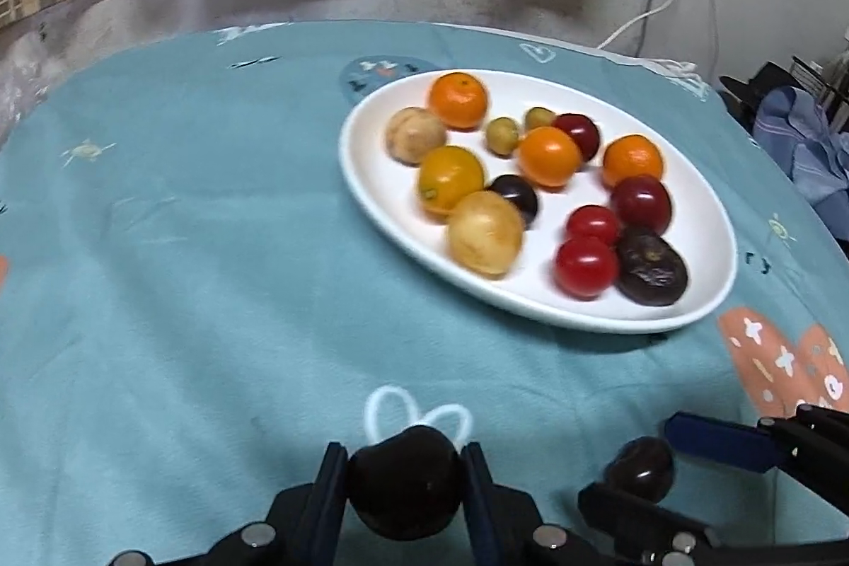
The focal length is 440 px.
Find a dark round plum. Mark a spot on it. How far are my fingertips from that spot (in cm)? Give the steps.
Where the fingertips would meet: pixel (400, 456), depth: about 13.1 cm
Dark round plum: pixel (405, 490), depth: about 10.5 cm
Ahead = object depth - fingertip depth = 10.5 - 13.1 = -2.6 cm
Right of the fingertips: about 0.1 cm
Down from the fingertips: about 0.2 cm
Straight-line distance = sqrt(ahead^2 + right^2 + down^2) = sqrt((-2.6)^2 + 0.1^2 + 0.2^2) = 2.6 cm
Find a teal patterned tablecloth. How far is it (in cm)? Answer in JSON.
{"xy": [155, 247], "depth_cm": 20.8}
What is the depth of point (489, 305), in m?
0.204
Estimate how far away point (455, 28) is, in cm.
41.9
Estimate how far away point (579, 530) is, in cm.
15.2
